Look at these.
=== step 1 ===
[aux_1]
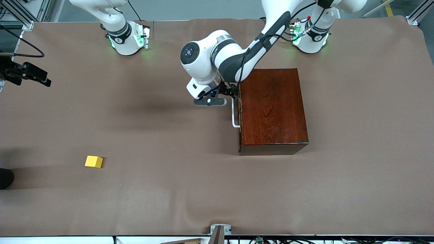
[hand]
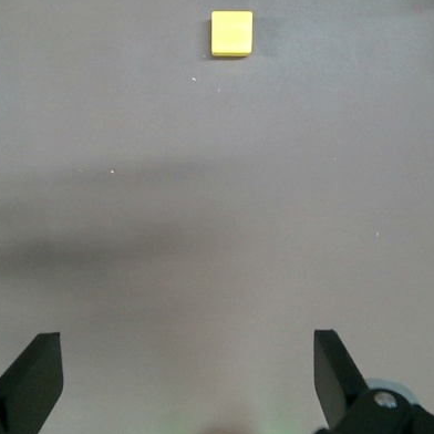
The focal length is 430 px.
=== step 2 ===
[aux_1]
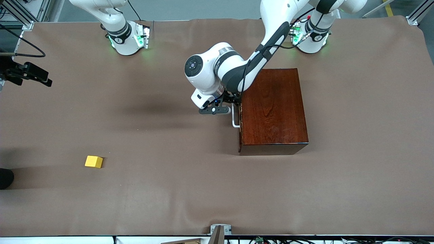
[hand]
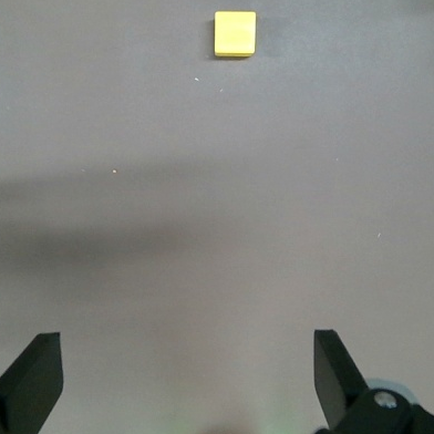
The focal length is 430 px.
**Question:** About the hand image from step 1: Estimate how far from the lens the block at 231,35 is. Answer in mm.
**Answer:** 525

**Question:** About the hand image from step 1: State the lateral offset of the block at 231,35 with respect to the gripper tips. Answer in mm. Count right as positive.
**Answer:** +33

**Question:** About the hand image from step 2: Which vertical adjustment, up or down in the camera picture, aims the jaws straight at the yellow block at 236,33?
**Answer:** up

